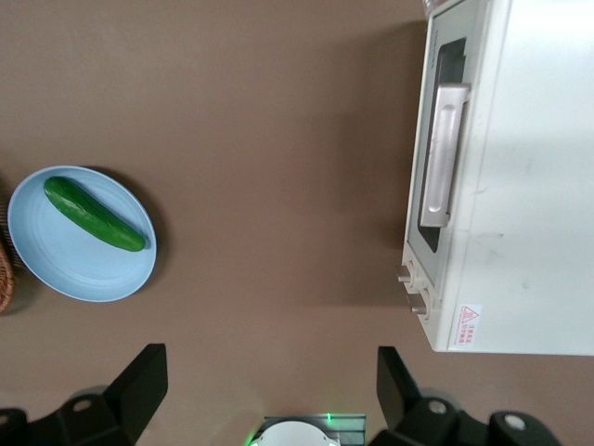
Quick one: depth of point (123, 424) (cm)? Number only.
10.6
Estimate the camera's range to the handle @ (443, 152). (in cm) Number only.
32.7
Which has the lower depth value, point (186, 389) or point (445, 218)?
point (445, 218)
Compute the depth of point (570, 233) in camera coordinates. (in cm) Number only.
33.4
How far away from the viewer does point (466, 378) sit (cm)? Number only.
66.0
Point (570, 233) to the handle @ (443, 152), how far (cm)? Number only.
14.5
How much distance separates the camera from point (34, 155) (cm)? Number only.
52.6
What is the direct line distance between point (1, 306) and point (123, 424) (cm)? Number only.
65.0
